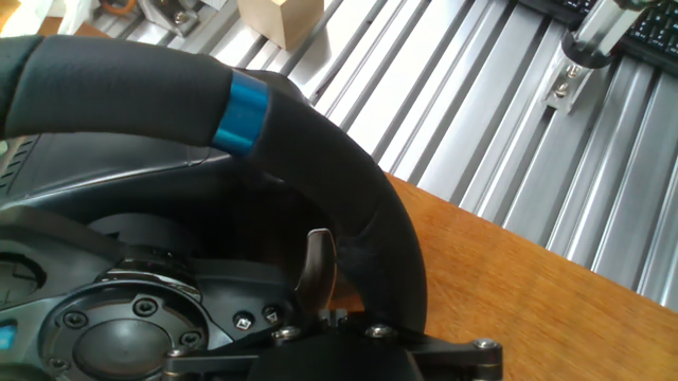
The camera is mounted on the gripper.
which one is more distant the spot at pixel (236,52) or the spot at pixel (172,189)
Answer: spot at pixel (236,52)
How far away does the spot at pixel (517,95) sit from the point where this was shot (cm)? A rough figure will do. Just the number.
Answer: 47
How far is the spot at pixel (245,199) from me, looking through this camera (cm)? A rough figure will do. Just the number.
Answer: 27
